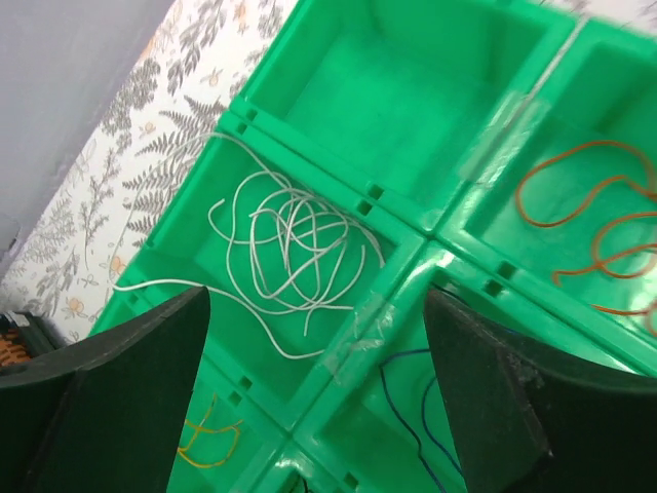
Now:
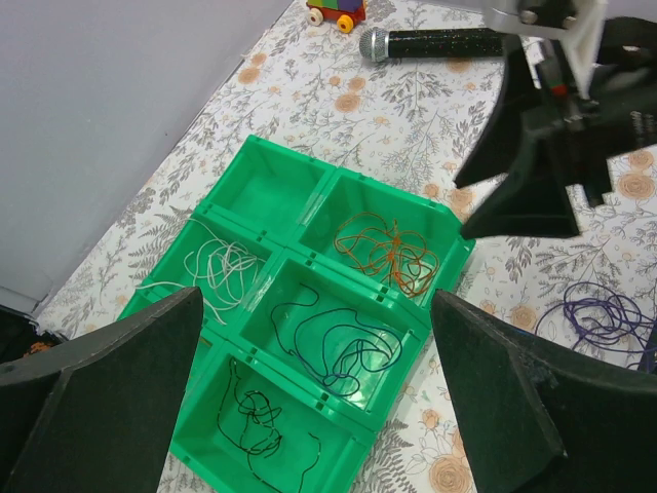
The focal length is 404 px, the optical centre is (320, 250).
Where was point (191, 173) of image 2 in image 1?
[220, 30]
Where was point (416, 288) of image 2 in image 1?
out of view
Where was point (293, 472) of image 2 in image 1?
out of view
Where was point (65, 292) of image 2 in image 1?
[37, 239]
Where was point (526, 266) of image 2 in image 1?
out of view
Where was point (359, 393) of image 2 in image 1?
out of view
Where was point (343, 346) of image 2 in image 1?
hidden
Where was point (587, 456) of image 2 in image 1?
on the gripper
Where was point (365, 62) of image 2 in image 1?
out of view
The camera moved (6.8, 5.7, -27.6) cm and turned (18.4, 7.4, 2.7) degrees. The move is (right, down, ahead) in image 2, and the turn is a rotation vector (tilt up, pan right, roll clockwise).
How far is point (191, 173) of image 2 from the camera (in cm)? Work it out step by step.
Match in image 1: (220, 30)
Lens distortion: small
Corrected for the turn = (220, 30) rotated by (-18.4, -7.4, -2.7) degrees = (170, 178)
Disparity in x = 170 - 191 = -21 px
Pixels from centre = 170 - 320 = -150 px
Depth = (focal length * move right - pixels from centre * move ahead) / disparity = (404 * 6.8 - (-150) * (-27.6)) / (-21) = (2747.2 - 4140) / (-21) = -1392.8 / (-21) = 66.3 cm
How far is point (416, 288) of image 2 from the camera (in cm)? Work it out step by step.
Match in image 1: out of view, so can't triangulate
Depth ~ 49.0 cm
